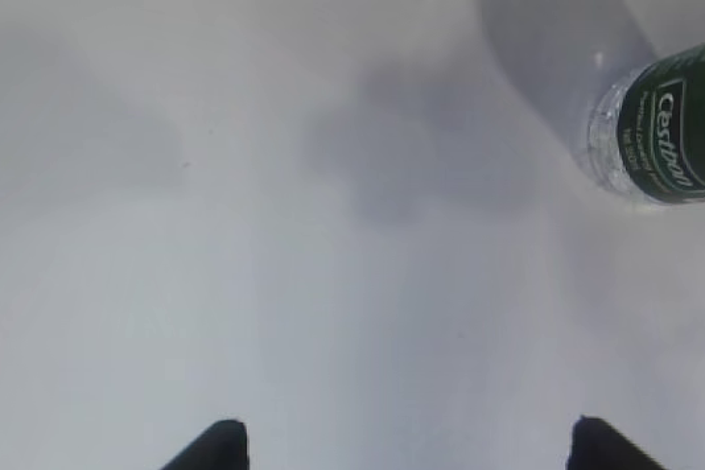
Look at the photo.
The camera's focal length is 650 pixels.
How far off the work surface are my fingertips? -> 15.3 centimetres.
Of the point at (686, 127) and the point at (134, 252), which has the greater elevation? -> The point at (686, 127).
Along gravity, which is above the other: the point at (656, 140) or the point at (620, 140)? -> The point at (656, 140).
